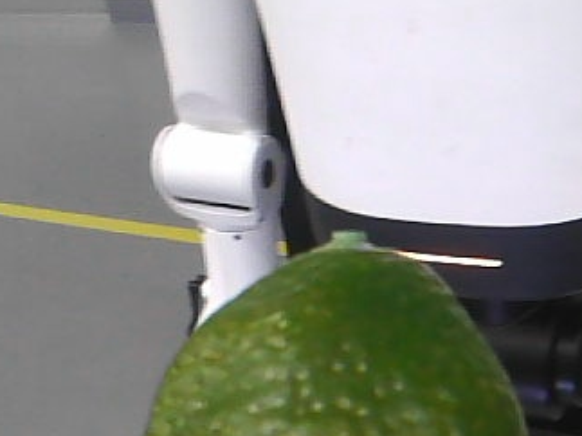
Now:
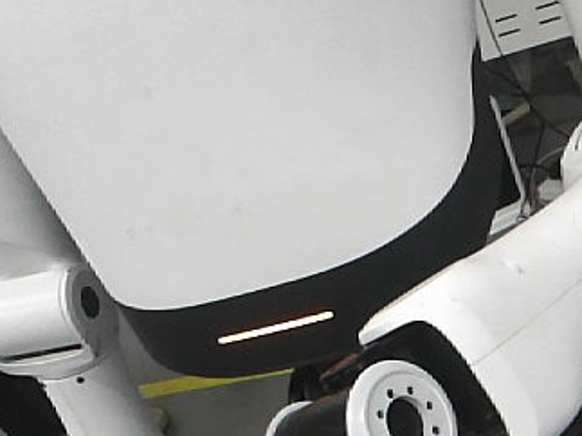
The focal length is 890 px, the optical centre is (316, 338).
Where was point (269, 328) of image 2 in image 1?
[438, 257]
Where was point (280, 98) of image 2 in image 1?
[530, 67]
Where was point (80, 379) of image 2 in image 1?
[237, 236]
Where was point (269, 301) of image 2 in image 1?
[447, 236]
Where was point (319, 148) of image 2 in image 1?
[546, 121]
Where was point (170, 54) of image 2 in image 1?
[448, 0]
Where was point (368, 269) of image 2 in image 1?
[546, 237]
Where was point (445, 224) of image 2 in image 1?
out of view
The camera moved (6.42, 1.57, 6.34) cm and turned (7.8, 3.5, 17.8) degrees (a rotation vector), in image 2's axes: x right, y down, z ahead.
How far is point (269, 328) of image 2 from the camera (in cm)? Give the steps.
Match in image 1: (438, 257)
Lens distortion: small
Corrected for the turn = (438, 257) rotated by (-7.8, -3.5, -17.8) degrees = (372, 352)
Shift in x = 372 - 269 = 103 px
Pixels from centre = 372 - 316 = 56 px
Depth = (focal length * move right - pixels from centre * move ahead) / shift = (890 * 6.42 - 56 * 6.34) / 103 = (5713.8 - 355.04) / 103 = 5358.76 / 103 = 52.0 cm
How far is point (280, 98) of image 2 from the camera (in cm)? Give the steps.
Match in image 1: (530, 67)
Lens distortion: small
Corrected for the turn = (530, 67) rotated by (-7.8, -3.5, -17.8) degrees = (397, 154)
Shift in x = 397 - 280 = 117 px
Pixels from centre = 397 - 316 = 81 px
Depth = (focal length * move right - pixels from centre * move ahead) / shift = (890 * 6.42 - 81 * 6.34) / 117 = (5713.8 - 513.54) / 117 = 5200.26 / 117 = 44.4 cm
